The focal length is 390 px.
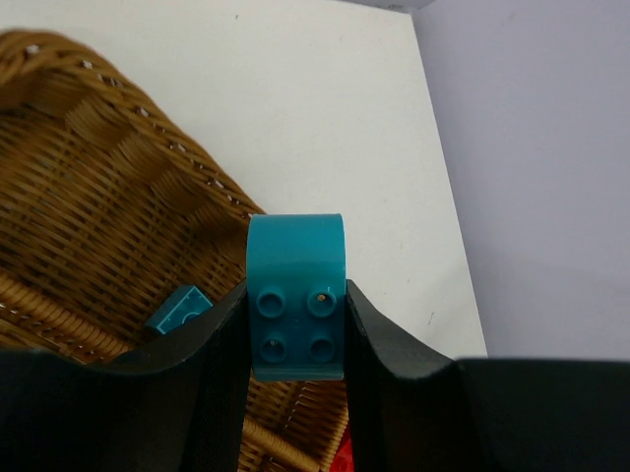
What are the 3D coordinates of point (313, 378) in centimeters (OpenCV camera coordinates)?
(0.0, 4.7, 12.8)

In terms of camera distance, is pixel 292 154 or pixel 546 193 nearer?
pixel 292 154

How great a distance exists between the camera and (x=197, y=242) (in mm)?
246

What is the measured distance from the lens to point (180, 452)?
0.223 ft

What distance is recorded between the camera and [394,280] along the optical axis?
40.6 centimetres

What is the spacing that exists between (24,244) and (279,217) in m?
0.14

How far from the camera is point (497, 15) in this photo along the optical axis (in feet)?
1.46

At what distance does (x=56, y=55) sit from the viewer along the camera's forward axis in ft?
0.52

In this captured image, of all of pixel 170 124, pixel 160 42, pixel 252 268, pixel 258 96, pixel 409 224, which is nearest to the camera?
pixel 252 268

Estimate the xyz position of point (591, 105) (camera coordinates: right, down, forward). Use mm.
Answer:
(302, -145, 414)

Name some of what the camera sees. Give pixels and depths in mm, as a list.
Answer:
- rounded teal brick (295, 258): 119 mm

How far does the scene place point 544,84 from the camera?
0.44m

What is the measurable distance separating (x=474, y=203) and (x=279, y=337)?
0.48 metres

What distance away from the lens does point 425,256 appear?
45.4 centimetres

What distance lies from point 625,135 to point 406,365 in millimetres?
476

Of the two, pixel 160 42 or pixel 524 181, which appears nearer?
pixel 160 42

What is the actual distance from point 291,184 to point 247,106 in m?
0.07

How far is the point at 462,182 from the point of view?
1.766ft
